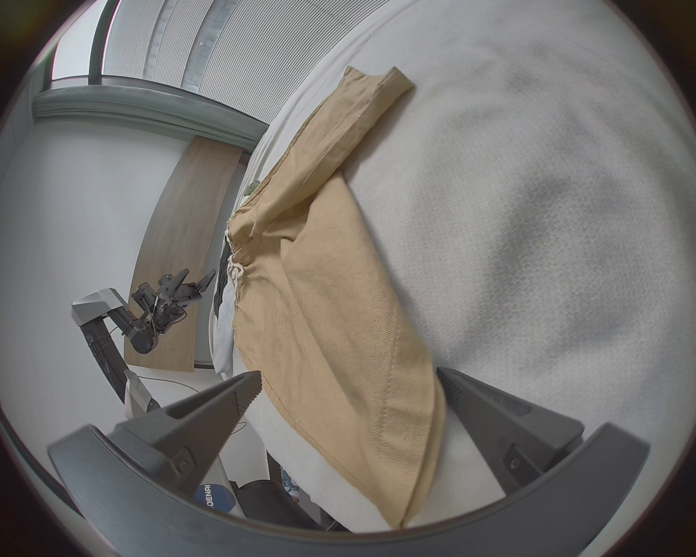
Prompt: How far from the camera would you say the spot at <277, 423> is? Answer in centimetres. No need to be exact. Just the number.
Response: 19

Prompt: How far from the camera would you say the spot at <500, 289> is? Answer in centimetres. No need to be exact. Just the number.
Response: 6

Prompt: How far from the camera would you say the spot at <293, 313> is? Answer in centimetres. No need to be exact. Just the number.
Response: 20

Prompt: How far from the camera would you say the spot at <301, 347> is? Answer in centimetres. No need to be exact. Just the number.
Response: 18

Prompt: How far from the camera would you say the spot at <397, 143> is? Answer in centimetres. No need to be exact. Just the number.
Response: 12

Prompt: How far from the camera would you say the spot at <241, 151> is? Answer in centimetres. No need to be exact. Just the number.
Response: 111

